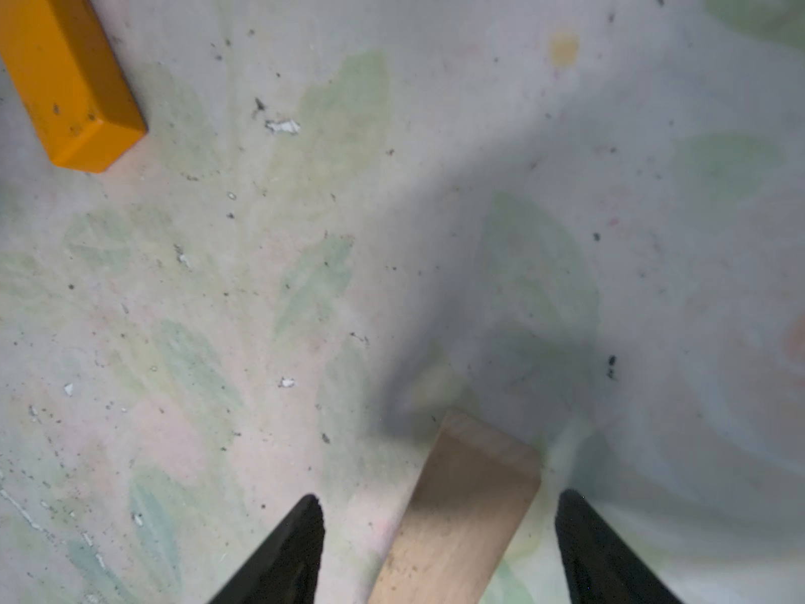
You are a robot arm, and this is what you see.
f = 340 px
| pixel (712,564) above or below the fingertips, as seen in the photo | below |
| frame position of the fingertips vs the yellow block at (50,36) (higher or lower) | lower |
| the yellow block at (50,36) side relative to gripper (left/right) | left |
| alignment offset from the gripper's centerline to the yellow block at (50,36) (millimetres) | 120 left / 112 up |
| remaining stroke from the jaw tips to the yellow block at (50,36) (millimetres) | 67 |
